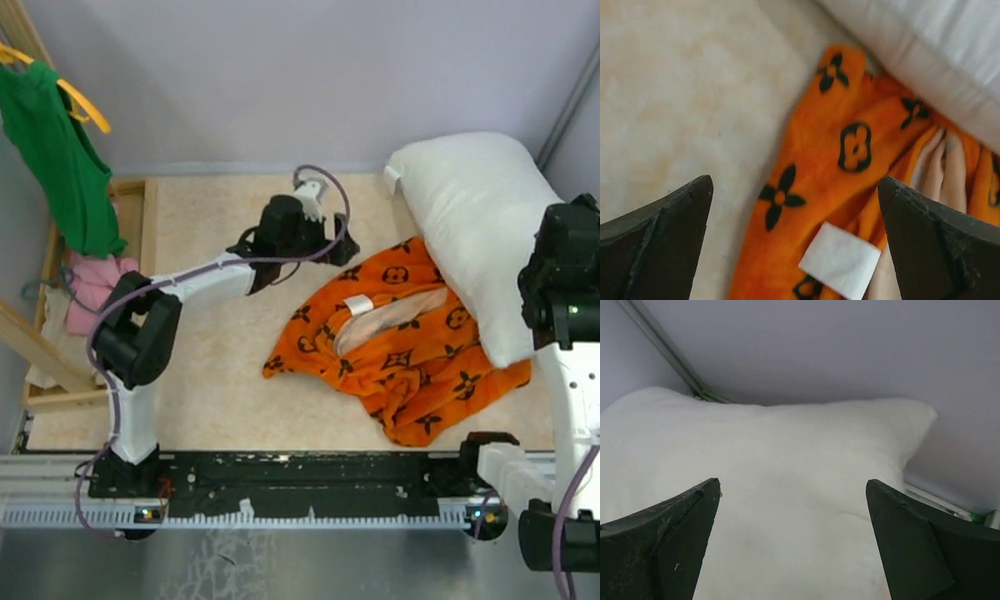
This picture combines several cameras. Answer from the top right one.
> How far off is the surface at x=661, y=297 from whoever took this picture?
0.093 m.
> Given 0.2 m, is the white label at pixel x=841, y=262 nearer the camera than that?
No.
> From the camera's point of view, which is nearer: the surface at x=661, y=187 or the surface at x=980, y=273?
The surface at x=980, y=273.
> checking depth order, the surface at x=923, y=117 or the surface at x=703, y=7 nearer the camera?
The surface at x=703, y=7.
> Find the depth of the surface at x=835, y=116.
0.303 m.
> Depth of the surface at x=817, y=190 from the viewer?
0.264 m.
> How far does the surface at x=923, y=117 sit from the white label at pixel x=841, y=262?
0.199 m.
